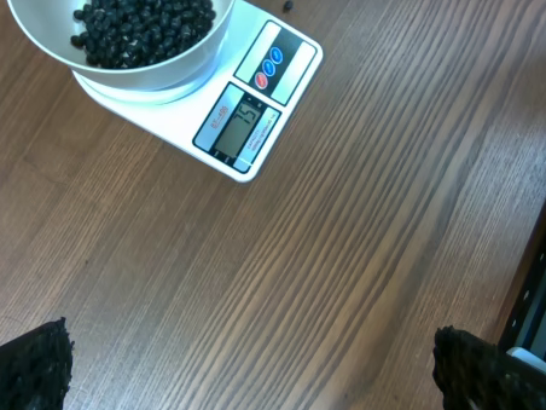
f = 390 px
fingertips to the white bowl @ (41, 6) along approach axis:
261 mm
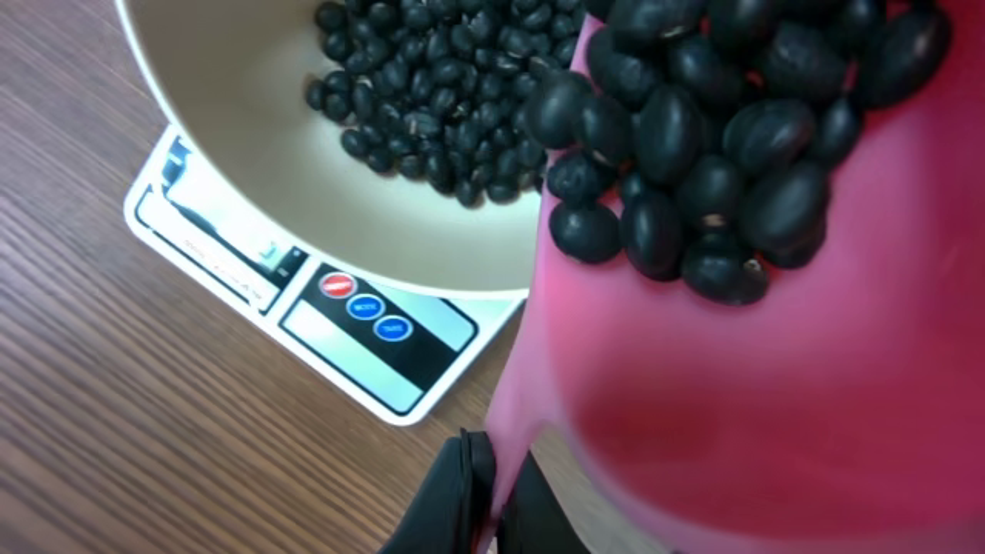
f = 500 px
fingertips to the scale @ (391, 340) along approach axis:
107 mm
